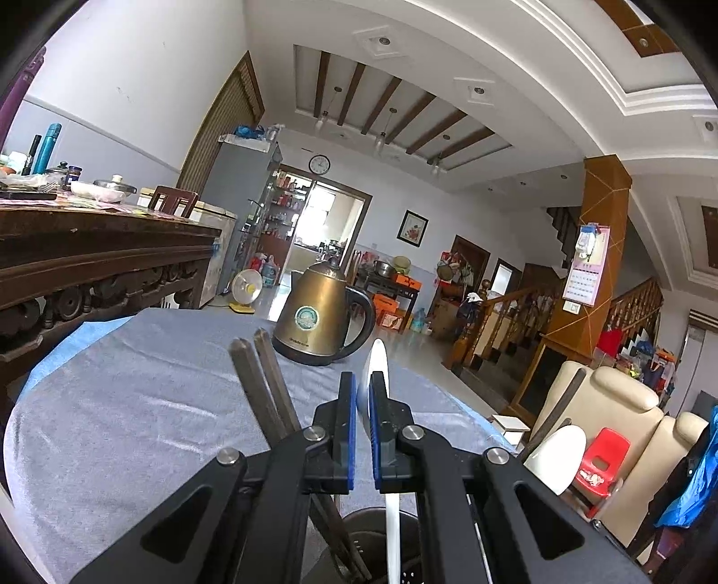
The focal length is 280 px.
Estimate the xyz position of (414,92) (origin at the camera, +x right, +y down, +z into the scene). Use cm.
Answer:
(61.0, -233.6, 226.0)

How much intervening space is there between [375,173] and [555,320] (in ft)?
12.707

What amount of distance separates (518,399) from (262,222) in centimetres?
399.1

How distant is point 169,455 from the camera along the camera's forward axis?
0.696 feet

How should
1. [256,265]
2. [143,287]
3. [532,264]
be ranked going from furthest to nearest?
[532,264]
[256,265]
[143,287]

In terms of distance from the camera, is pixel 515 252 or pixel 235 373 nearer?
pixel 235 373

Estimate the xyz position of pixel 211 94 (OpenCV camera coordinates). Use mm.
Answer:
(-1336, -1943, 1662)

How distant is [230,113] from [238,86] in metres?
0.345

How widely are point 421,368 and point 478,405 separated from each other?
2.653 ft

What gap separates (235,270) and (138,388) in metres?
3.013

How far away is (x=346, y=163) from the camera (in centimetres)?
440.0

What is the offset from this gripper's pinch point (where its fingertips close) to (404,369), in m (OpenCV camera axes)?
(0.136, 0.145, 0.669)

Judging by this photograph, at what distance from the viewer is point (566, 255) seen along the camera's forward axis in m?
4.426

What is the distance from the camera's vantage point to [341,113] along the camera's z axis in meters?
3.160

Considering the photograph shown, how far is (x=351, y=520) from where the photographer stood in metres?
0.144

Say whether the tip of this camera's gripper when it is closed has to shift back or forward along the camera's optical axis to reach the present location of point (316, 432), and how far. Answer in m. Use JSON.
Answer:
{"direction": "back", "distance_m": 0.051}

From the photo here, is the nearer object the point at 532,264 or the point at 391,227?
the point at 391,227

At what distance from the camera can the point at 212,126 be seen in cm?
204.0

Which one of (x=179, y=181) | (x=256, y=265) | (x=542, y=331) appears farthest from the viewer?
(x=256, y=265)

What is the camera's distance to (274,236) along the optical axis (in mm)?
4454

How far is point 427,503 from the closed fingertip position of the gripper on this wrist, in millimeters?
81

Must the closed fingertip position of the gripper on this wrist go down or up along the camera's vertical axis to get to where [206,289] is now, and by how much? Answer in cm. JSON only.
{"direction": "up", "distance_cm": 20.7}

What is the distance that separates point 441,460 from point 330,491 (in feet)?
0.108

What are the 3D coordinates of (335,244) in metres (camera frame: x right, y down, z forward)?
(-0.409, -1.152, 4.886)

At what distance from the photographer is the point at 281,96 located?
9.448ft

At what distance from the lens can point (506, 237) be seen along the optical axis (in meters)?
5.300

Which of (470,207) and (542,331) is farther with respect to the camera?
(470,207)
